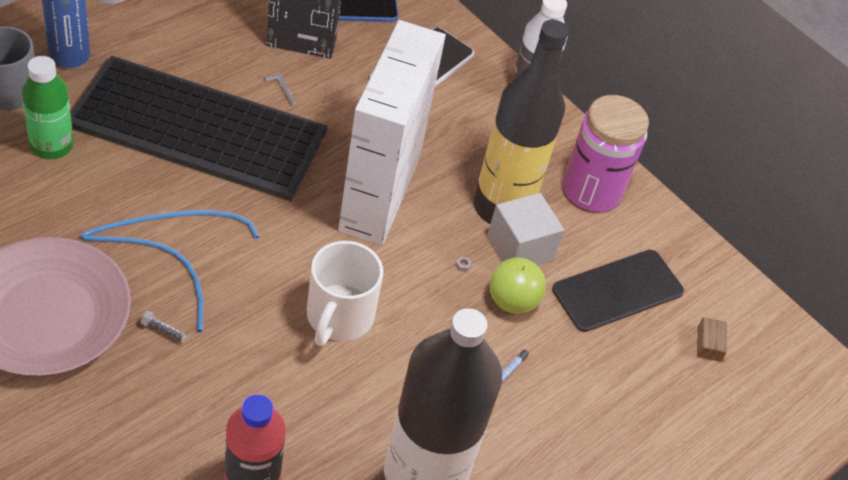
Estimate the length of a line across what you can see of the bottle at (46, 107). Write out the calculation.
Physical size ≈ 5.1 cm
Edge pixels: (24, 110), (68, 105)
Size in pixels = √((68 - 24)² + (110 - 105)²) = 44 px
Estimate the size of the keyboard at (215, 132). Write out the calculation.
Physical size ≈ 29.9 cm
Edge pixels: (87, 90), (309, 163)
Size in pixels = √((309 - 87)² + (163 - 90)²) = 234 px
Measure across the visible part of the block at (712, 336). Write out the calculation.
Physical size ≈ 4.9 cm
Edge pixels: (712, 319), (712, 359)
Size in pixels = 359 - 319 = 40 px
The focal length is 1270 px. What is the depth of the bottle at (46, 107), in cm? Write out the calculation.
Depth = focal length · physical size / size in pixels = 1270 · 5.1 / 44 = 147.2 cm
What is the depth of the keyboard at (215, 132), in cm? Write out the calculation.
Depth = focal length · physical size / size in pixels = 1270 · 29.9 / 234 = 162.3 cm
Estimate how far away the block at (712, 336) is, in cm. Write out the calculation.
Depth = focal length · physical size / size in pixels = 1270 · 4.9 / 40 = 155.6 cm
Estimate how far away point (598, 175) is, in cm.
157.1
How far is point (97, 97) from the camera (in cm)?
160.9
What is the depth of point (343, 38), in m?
1.76
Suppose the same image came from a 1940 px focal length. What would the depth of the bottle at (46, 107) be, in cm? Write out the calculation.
Depth = focal length · physical size / size in pixels = 1940 · 5.1 / 44 = 224.9 cm
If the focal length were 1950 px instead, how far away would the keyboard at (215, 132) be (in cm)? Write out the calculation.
Depth = focal length · physical size / size in pixels = 1950 · 29.9 / 234 = 249.2 cm
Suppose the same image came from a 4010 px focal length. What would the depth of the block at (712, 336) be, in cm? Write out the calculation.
Depth = focal length · physical size / size in pixels = 4010 · 4.9 / 40 = 491.2 cm
